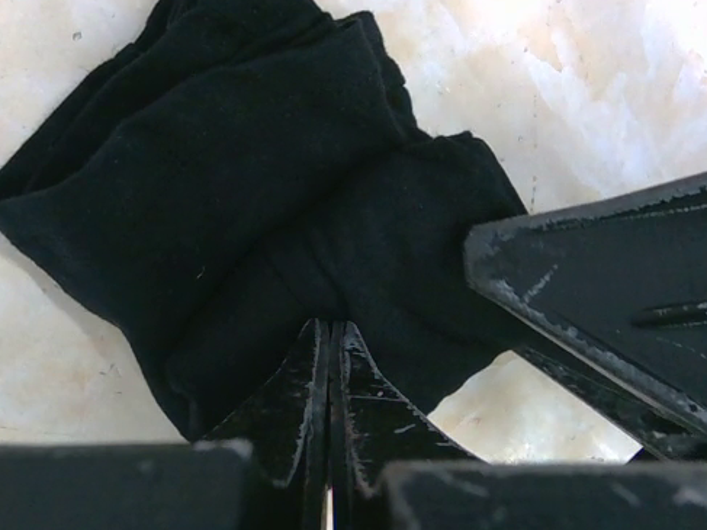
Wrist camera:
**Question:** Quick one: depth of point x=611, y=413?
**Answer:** Roughly 0.176 m.

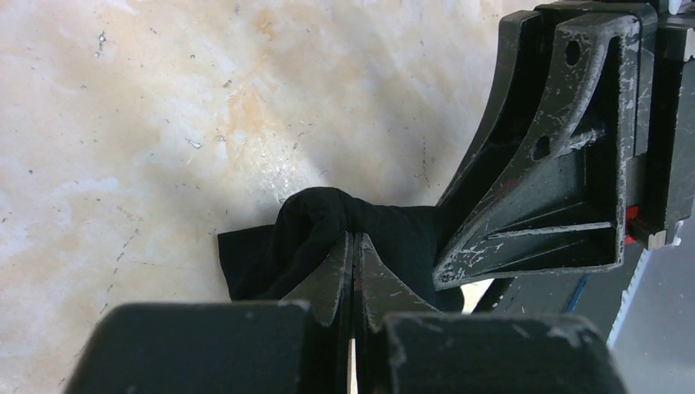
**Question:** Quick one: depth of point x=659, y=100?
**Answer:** Roughly 0.116 m.

